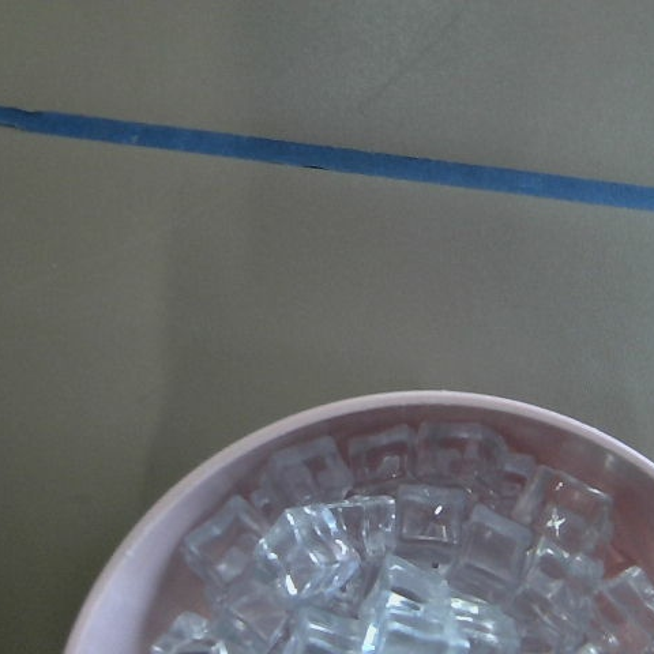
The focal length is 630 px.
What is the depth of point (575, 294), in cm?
26.5
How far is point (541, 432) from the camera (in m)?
0.184
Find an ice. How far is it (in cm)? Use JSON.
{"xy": [485, 571], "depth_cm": 20.8}
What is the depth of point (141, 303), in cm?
26.7
